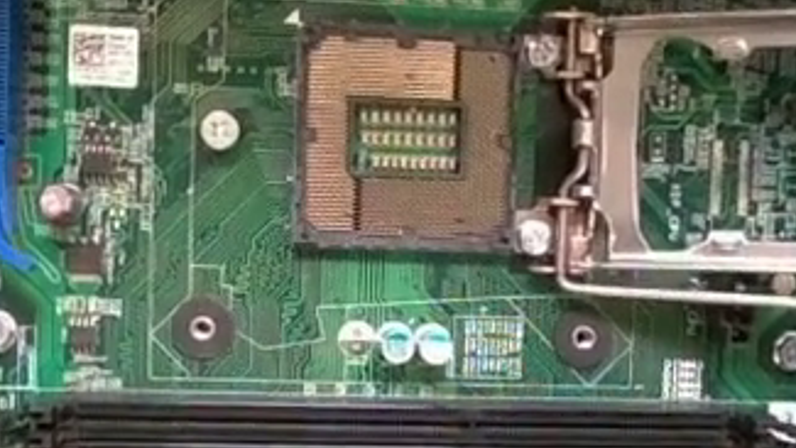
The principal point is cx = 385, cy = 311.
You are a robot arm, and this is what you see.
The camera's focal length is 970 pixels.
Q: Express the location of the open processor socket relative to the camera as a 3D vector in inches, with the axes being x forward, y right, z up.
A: (7.4, 0.0, 1.3)
